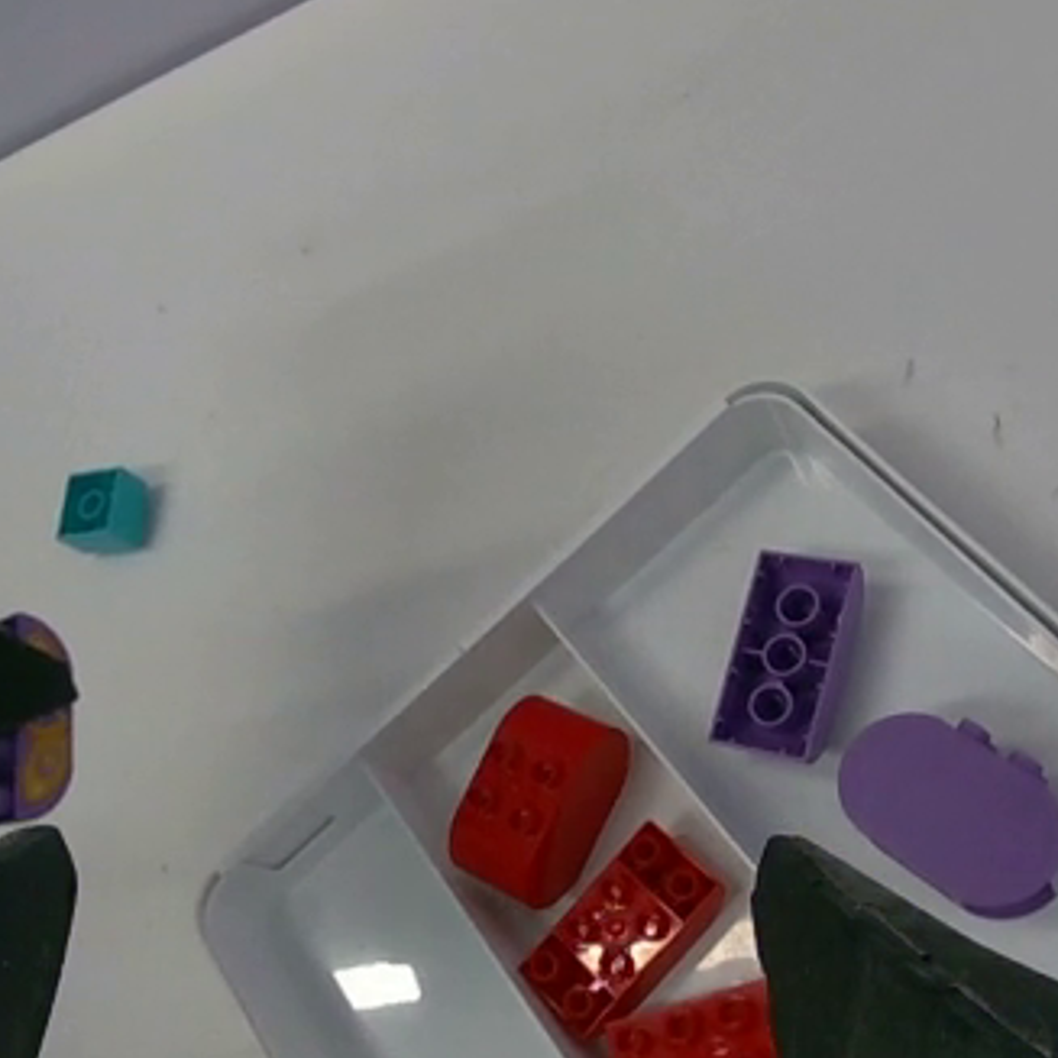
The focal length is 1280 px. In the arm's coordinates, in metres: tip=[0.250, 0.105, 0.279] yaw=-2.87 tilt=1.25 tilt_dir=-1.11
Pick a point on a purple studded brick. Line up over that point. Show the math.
Purple studded brick: pixel (787, 651)
Spot straight below the gripper: (893, 1032)
Error right in the image ≈ -0.016 m
Error up in the image ≈ 0.113 m
Image right, in the arm's axes = (cos(yaw), sin(yaw)) = (cos(-2.87), sin(-2.87)) = (-0.963, -0.268)
Image up, in the arm's axes = (-sin(yaw), cos(yaw)) = (0.268, -0.963)
Move = error right * image right + error up * image up = -0.016 * (-0.963, -0.268) + 0.113 * (0.268, -0.963) = (0.046, -0.105) m
Target = tip + move = (0.250, 0.105) + (0.046, -0.105) = (0.296, 0.000) m
Length of the move = sqrt(0.046^2 + (-0.105)^2) = 0.115 m
Already lined up (within 0.02 m)? 0.115 >= 0.02, so no
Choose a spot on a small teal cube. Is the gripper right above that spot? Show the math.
Small teal cube: pixel (111, 512)
Spot straight below the gripper: (893, 1032)
Error right in the image ≈ -0.293 m
Error up in the image ≈ 0.224 m
Image right, in the arm's axes = (cos(yaw), sin(yaw)) = (cos(-2.87), sin(-2.87)) = (-0.963, -0.268)
Image up, in the arm's axes = (-sin(yaw), cos(yaw)) = (0.268, -0.963)
Move = error right * image right + error up * image up = -0.293 * (-0.963, -0.268) + 0.224 * (0.268, -0.963) = (0.342, -0.137) m
Target = tip + move = (0.250, 0.105) + (0.342, -0.137) = (0.592, -0.032) m
Length of the move = sqrt(0.342^2 + (-0.137)^2) = 0.368 m
Lined up (within 0.02 m)? 0.368 >= 0.02, so no
